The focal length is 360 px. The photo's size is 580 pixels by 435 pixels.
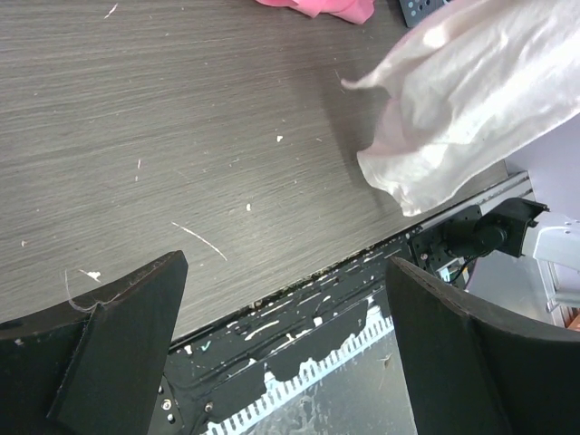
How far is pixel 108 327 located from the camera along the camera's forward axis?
86 mm

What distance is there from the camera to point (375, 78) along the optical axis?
45.7 cm

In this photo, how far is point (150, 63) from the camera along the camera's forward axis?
16.15 inches

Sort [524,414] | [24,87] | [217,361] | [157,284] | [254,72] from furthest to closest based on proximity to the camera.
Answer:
1. [254,72]
2. [217,361]
3. [24,87]
4. [157,284]
5. [524,414]

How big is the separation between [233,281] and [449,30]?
37.1cm

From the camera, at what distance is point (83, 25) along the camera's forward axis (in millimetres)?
379

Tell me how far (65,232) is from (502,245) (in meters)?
0.569

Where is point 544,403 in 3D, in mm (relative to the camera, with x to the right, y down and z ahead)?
(43, 32, 60)

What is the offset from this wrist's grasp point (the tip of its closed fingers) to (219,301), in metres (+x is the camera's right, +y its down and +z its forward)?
(-0.082, 0.082, 0.278)

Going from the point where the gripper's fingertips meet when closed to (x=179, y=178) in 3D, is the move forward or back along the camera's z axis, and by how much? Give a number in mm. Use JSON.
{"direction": "forward", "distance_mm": 267}

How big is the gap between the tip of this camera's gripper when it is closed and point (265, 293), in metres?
0.319

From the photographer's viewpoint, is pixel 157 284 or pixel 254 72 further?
pixel 254 72

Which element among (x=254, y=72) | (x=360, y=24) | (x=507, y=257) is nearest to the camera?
(x=254, y=72)

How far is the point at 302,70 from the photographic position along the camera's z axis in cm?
51.2

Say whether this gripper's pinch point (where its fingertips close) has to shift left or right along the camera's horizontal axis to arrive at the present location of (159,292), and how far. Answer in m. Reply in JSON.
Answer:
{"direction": "left", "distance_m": 0.041}

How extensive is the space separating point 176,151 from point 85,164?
0.096 metres

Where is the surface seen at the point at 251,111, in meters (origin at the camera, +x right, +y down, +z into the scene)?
(-0.051, -0.142, 0.468)

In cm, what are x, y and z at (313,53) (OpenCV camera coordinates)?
(3.4, -24.5, 52.5)

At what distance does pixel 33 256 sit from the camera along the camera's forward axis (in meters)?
0.342

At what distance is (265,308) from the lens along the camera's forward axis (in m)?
0.455

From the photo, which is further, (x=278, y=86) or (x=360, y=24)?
(x=360, y=24)

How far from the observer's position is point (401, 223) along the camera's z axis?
1.915 ft

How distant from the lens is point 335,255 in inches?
20.26

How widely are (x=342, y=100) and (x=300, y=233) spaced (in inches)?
8.62

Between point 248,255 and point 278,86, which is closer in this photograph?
point 248,255

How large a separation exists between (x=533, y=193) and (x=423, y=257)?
39.5 cm

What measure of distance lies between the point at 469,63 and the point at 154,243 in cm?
38.7
